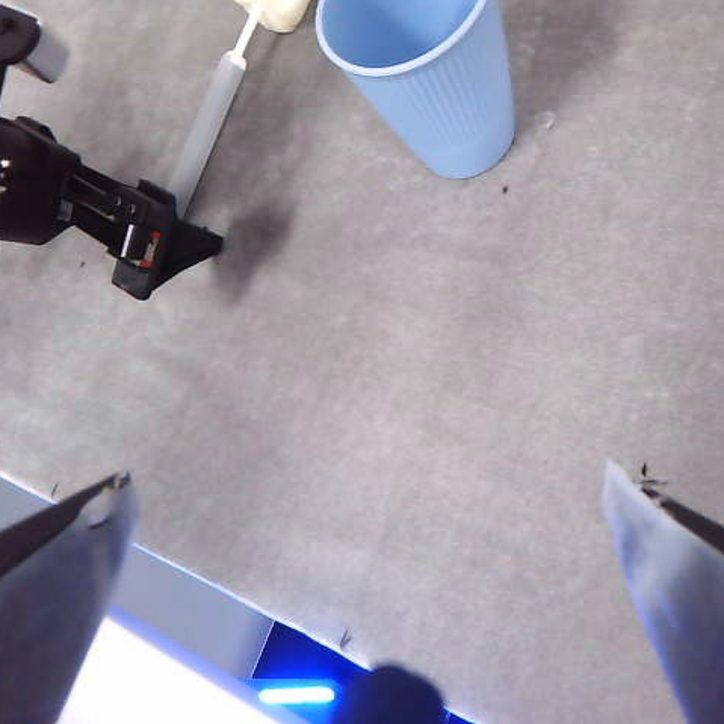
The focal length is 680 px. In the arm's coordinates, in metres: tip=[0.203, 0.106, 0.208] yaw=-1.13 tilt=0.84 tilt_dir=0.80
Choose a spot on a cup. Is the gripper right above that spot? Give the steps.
Cup: at (428, 80)
Where the gripper would land: (533, 580)
Error right in the image ≈ -0.012 m
Error up in the image ≈ 0.196 m
Image right, in the arm's axes = (cos(yaw), sin(yaw)) = (cos(-1.13), sin(-1.13)) = (0.427, -0.904)
Image up, in the arm's axes = (-sin(yaw), cos(yaw)) = (0.904, 0.427)
Move = error right * image right + error up * image up = -0.012 * (0.427, -0.904) + 0.196 * (0.904, 0.427) = (0.172, 0.095) m
Target = tip + move = (0.203, 0.106) + (0.172, 0.095) = (0.375, 0.201) m
Distance to move = sqrt(0.172^2 + 0.095^2) = 0.196 m
Lined up (within 0.02 m)? 0.196 >= 0.02, so no
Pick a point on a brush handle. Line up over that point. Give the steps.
Brush handle: at (209, 127)
Where the gripper would land: (533, 580)
Error right in the image ≈ -0.188 m
Error up in the image ≈ 0.292 m
Image right, in the arm's axes = (cos(yaw), sin(yaw)) = (cos(-1.13), sin(-1.13)) = (0.427, -0.904)
Image up, in the arm's axes = (-sin(yaw), cos(yaw)) = (0.904, 0.427)
Move = error right * image right + error up * image up = -0.188 * (0.427, -0.904) + 0.292 * (0.904, 0.427) = (0.184, 0.295) m
Target = tip + move = (0.203, 0.106) + (0.184, 0.295) = (0.387, 0.401) m
Distance to move = sqrt(0.184^2 + 0.295^2) = 0.348 m
Lined up to begin with (within 0.02 m)? 0.348 >= 0.02, so no
